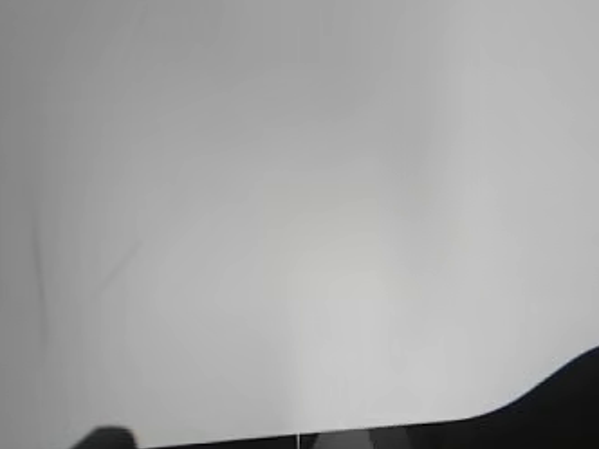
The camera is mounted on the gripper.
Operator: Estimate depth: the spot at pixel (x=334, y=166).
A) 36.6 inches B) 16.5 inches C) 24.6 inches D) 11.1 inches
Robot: D
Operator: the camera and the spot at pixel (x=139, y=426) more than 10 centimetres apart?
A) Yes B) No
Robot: A
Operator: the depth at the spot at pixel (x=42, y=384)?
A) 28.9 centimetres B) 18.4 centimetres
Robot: A
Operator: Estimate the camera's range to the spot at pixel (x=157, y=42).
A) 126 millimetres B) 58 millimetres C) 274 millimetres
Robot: C
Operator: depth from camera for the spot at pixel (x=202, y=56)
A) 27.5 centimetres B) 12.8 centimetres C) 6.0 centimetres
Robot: A
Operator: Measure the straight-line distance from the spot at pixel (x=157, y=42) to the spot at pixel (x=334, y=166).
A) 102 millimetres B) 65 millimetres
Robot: B
